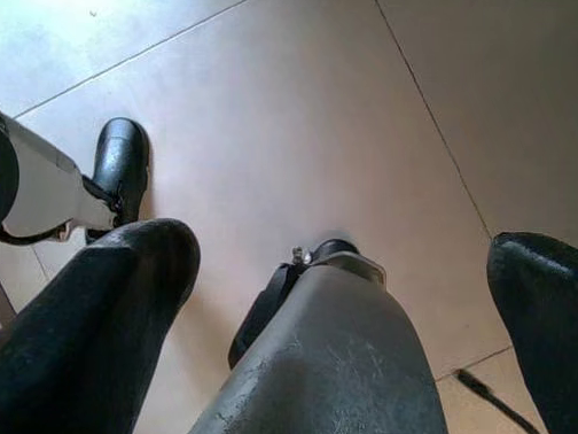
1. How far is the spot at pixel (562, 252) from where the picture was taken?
about 0.077 meters
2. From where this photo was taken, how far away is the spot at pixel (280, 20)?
about 0.600 meters
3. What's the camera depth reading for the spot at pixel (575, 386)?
about 0.071 meters
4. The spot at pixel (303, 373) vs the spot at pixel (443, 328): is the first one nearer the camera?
yep
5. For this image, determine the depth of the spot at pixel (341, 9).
about 0.590 meters
